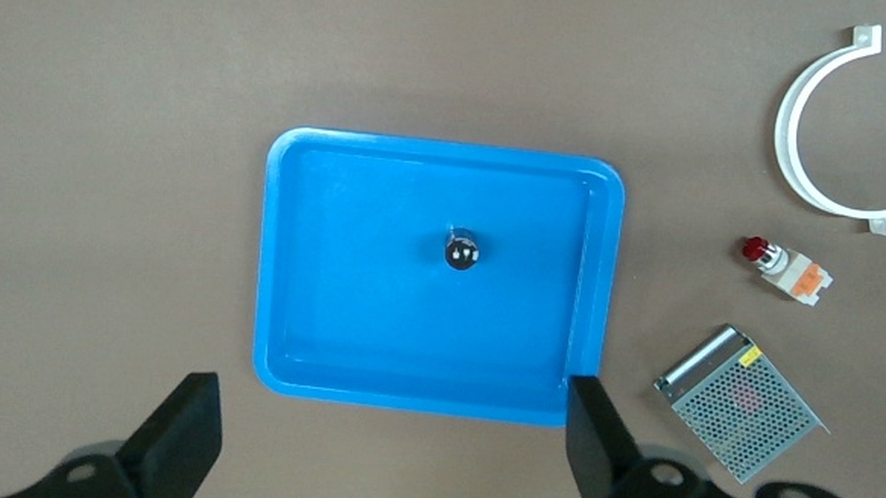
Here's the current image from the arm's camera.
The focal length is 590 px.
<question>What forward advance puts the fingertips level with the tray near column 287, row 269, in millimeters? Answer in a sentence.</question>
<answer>The forward distance from the fingertips along the gripper's axis to the tray near column 287, row 269 is 417 mm.</answer>
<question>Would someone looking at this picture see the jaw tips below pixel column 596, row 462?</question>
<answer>No.</answer>
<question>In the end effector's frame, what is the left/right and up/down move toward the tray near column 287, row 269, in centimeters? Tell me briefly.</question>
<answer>Go 13.2 cm to the left and 5.8 cm down.</answer>
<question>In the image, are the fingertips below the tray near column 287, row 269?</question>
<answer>Yes.</answer>
